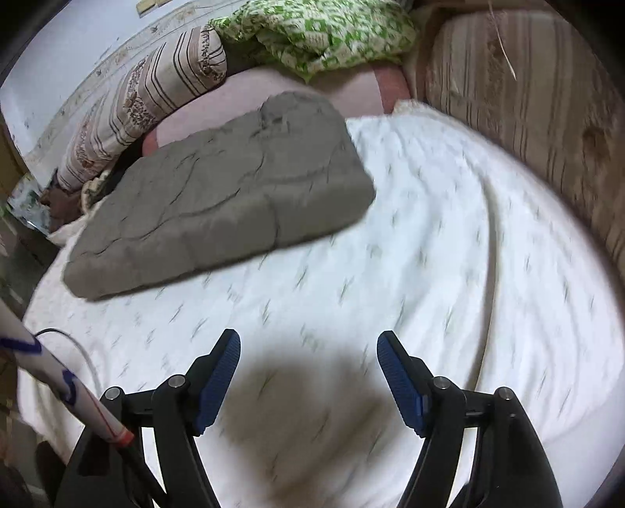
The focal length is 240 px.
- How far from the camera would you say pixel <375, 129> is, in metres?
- Approximately 0.428m.
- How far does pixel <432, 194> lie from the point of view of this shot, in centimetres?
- About 26.6cm.
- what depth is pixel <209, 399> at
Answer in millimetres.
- It's about 70mm away.
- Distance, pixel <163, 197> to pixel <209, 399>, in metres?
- Roughly 0.258m.
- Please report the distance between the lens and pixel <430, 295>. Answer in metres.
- Pixel <430, 295> sits about 0.183m away.
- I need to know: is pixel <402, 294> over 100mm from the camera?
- yes
